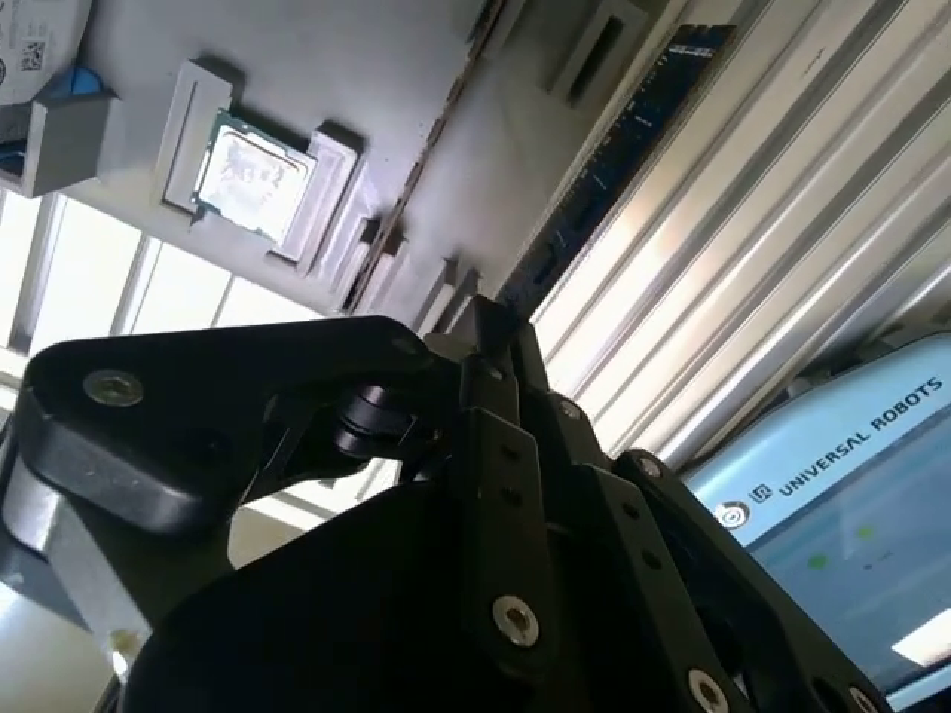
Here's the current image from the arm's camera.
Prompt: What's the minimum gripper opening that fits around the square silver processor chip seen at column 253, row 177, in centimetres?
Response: 3.7 cm

